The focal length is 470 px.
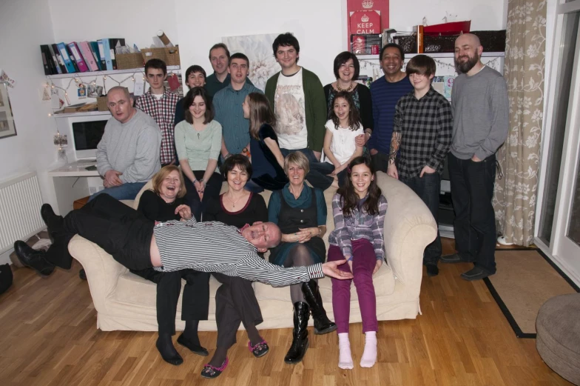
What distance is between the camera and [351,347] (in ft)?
9.57

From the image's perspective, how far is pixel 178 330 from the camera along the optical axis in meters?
3.17

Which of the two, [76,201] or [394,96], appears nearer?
[394,96]

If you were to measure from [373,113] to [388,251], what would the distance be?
139 cm

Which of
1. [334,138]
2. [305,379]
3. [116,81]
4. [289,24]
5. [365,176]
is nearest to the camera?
[305,379]

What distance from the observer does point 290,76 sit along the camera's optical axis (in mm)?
3906

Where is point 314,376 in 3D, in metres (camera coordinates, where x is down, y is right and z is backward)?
(1.04, 0.14, -2.67)

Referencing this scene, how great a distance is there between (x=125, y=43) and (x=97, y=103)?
72 centimetres

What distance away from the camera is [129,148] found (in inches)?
153

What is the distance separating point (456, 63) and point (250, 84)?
169 centimetres

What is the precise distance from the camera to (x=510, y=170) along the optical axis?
13.5 feet

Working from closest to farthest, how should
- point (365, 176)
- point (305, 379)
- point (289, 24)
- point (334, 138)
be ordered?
point (305, 379) < point (365, 176) < point (334, 138) < point (289, 24)

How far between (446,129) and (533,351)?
1.59 metres

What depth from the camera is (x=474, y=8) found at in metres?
4.54

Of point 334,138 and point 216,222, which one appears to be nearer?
point 216,222

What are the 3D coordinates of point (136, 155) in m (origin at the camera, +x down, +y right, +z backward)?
(-0.31, -1.27, -3.91)

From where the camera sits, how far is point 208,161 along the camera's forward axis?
3.87 m

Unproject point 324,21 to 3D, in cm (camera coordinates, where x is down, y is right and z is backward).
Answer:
(-160, 32, -442)

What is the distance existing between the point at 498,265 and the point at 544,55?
1745mm

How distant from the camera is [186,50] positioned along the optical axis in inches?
180

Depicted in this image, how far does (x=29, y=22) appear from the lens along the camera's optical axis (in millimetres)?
4852

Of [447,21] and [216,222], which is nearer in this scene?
[216,222]

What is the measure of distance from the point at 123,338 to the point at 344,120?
88.9 inches
